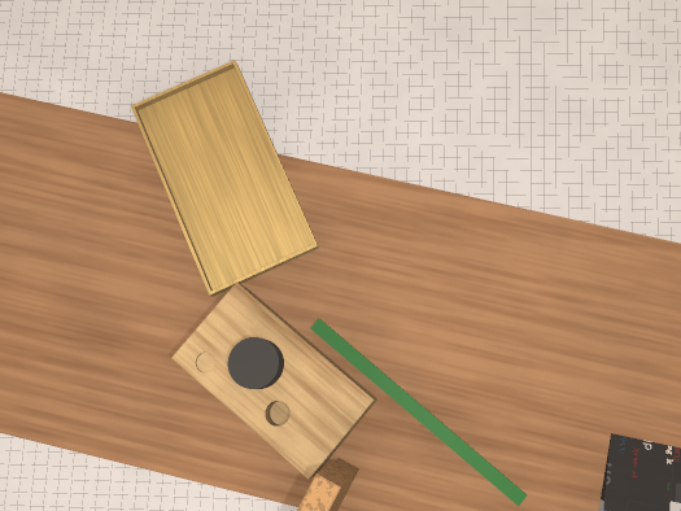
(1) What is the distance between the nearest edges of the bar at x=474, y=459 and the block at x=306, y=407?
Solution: around 0.7 cm
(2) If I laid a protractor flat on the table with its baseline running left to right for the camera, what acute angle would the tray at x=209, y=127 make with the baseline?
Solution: around 66 degrees
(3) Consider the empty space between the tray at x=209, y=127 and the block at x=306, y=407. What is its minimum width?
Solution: around 0.5 cm
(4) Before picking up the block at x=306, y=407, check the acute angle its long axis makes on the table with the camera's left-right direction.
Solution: around 40 degrees
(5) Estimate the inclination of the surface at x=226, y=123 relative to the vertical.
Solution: around 90 degrees
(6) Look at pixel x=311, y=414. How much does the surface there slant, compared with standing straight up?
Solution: around 90 degrees
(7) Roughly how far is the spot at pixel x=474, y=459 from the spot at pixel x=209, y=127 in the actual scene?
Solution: around 29.2 cm
